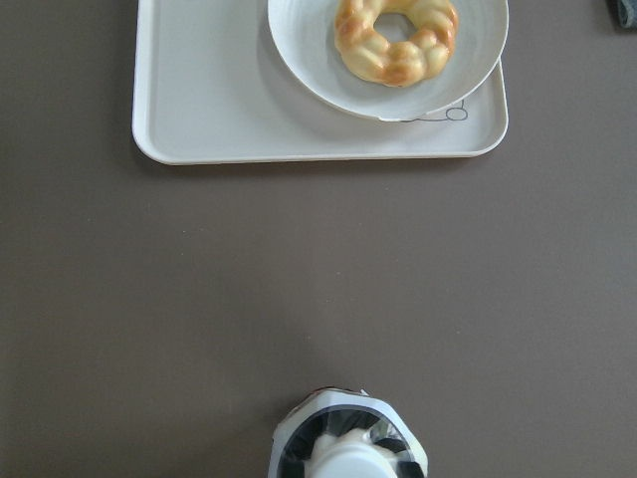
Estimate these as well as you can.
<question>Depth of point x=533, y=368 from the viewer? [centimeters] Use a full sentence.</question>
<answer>Point x=533, y=368 lies at roughly 35.3 cm from the camera.</answer>
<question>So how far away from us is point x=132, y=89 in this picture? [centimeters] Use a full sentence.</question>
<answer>Point x=132, y=89 appears at a camera distance of 39.3 cm.</answer>
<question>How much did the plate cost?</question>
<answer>I can't tell the plate's price from a photo.</answer>
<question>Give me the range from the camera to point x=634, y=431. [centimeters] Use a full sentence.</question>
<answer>Seen from the camera, point x=634, y=431 lies at a depth of 34.5 cm.</answer>
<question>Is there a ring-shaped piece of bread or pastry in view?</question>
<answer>Yes, there is.</answer>
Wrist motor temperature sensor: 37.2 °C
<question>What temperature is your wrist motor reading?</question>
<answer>37.2 °C</answer>
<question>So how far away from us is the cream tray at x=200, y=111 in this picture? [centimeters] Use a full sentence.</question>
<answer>By my estimate, the cream tray at x=200, y=111 is 38.8 cm from the camera.</answer>
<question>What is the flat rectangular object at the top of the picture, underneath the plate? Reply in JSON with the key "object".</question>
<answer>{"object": "tray"}</answer>
